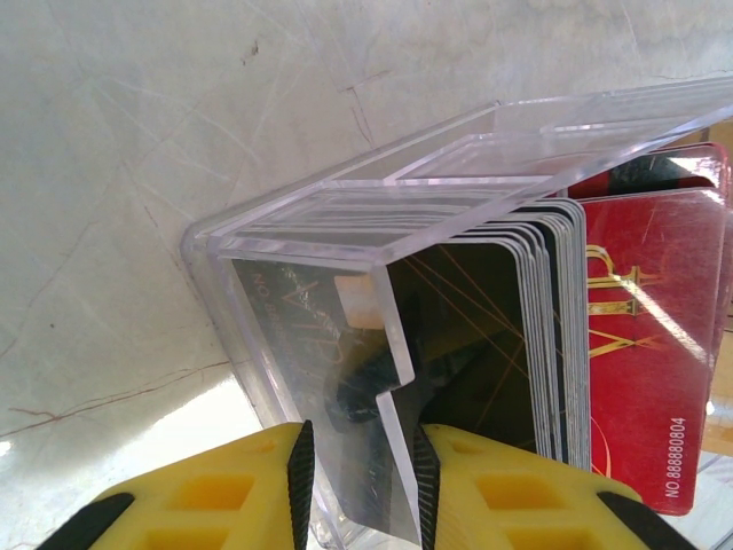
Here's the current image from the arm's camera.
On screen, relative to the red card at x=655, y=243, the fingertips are lower.
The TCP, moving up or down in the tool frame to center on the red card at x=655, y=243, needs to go 4.2 cm up.
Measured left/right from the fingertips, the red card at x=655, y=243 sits 5.3 cm to the right.
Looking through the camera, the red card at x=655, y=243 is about 8.1 cm away.
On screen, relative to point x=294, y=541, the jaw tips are higher.
